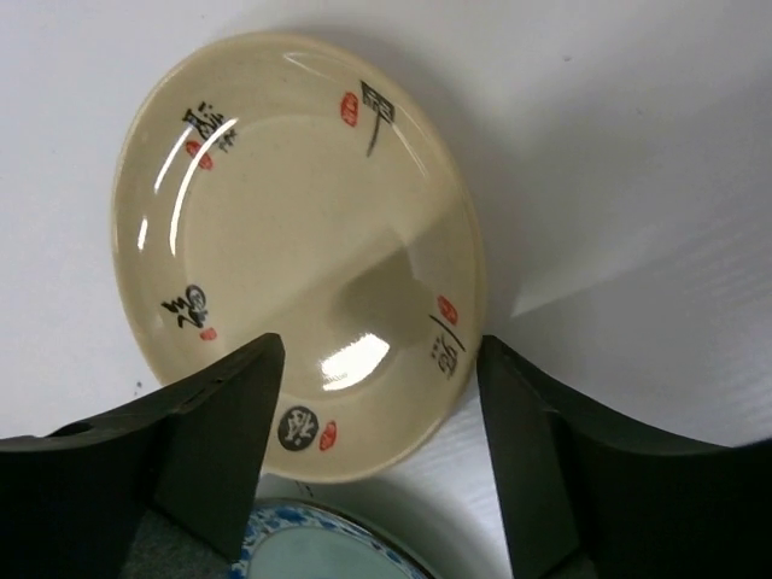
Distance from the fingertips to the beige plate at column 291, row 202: 60 mm.
